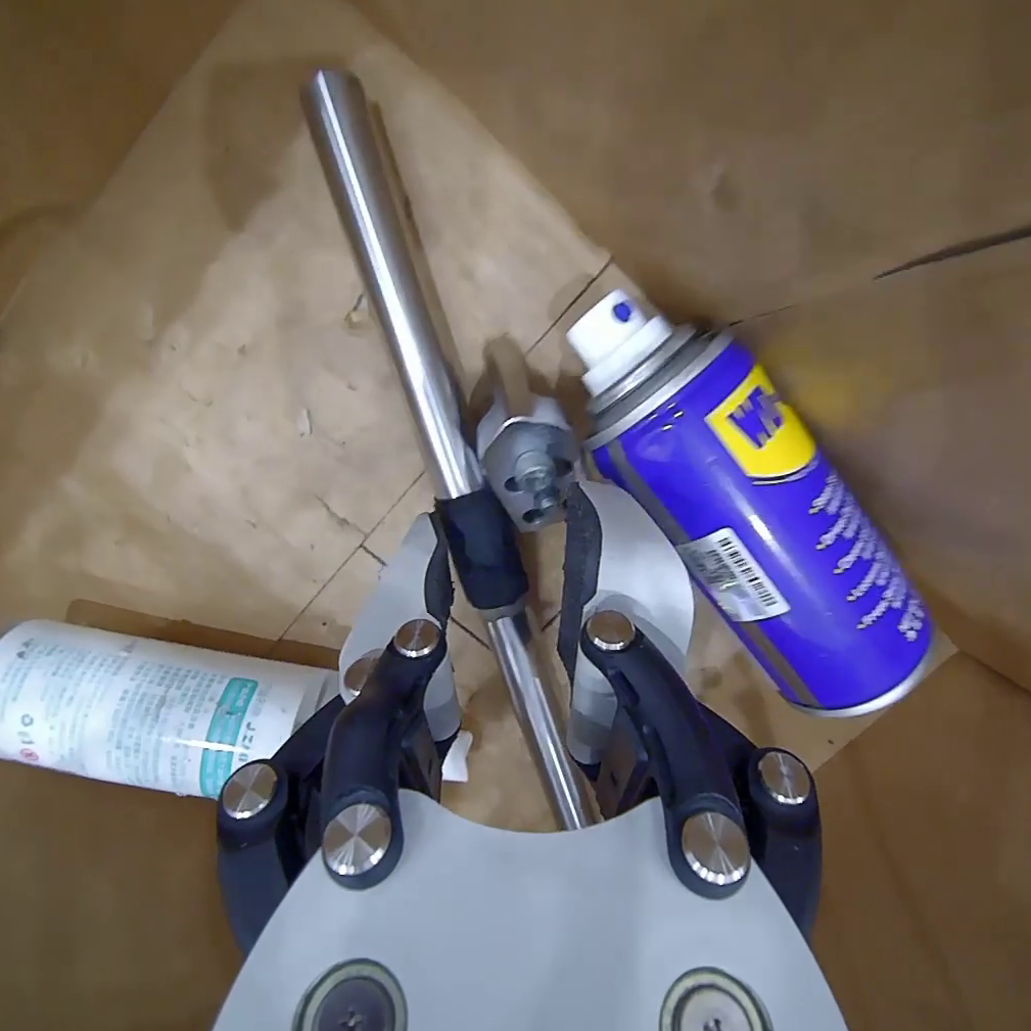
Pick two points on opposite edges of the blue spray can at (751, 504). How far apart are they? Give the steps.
Real size ~ 12.0 cm
Edge pixels: (588, 309), (907, 692)
Apparent size = sqrt((907 - 588)**2 + (692 - 309)**2) = 498 px
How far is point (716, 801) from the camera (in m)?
0.06
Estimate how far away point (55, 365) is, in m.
0.14
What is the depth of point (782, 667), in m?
0.12
